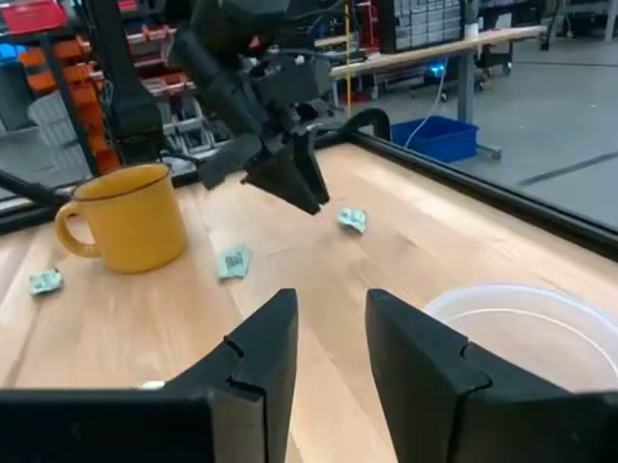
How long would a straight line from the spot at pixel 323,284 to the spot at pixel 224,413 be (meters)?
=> Roughly 0.35 m.
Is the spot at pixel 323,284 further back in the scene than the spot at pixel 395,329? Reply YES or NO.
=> YES
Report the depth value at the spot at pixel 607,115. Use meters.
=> I'd say 3.02 m.
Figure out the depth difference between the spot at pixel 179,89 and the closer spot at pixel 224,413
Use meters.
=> 2.02 m.
